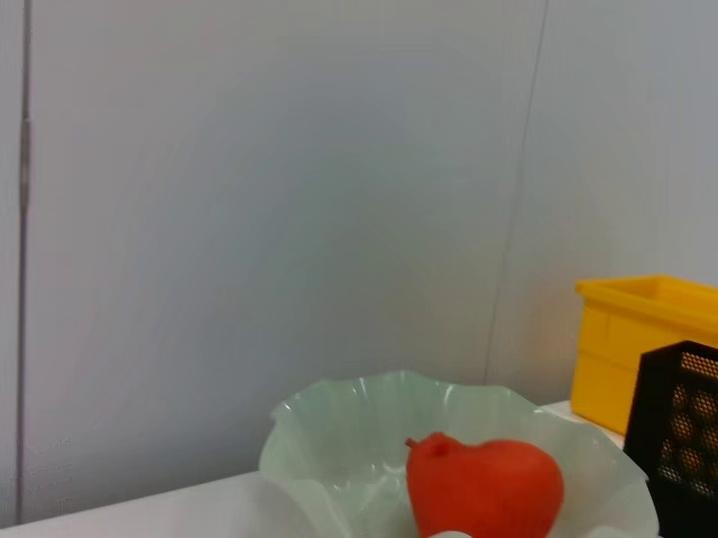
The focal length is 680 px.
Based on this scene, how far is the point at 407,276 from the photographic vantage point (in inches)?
21.73

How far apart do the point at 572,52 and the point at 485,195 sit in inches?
5.85

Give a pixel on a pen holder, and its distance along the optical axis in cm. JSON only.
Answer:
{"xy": [678, 437], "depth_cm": 41.4}

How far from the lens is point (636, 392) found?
0.430 m

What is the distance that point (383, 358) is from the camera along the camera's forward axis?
559mm

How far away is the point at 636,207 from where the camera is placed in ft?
2.319

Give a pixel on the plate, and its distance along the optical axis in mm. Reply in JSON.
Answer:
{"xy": [327, 448], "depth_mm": 437}

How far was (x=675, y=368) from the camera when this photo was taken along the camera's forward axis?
1.353 feet

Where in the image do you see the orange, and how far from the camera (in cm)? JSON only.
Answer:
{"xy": [486, 488], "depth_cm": 34.6}

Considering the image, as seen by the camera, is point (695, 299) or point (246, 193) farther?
point (695, 299)

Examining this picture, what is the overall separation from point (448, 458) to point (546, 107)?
0.350 metres

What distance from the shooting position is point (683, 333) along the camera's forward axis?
522mm

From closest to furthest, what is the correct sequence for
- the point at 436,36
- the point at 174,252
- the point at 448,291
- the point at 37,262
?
the point at 37,262, the point at 174,252, the point at 436,36, the point at 448,291

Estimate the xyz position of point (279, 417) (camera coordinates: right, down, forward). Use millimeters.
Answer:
(-42, 86, 404)

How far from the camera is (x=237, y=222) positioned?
17.82 inches

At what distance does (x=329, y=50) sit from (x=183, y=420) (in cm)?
26.9

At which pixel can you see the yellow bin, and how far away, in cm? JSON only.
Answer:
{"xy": [638, 335], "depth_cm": 55.2}

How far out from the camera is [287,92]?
17.74 inches

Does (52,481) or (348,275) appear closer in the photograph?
(52,481)

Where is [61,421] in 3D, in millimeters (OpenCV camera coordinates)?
(-175, 91, 417)

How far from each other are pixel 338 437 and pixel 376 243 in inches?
6.09
